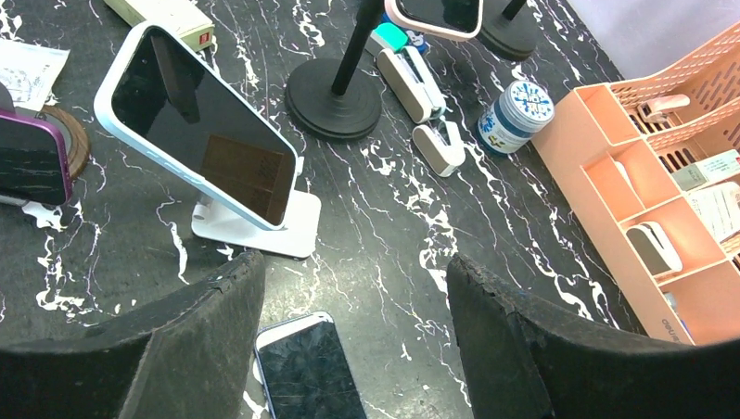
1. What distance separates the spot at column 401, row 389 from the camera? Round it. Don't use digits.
Fourteen inches.
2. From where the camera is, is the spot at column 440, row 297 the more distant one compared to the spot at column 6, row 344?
Yes.
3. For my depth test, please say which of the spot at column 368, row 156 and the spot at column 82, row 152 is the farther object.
The spot at column 368, row 156.
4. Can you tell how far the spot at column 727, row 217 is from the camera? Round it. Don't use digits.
Twenty-two inches.
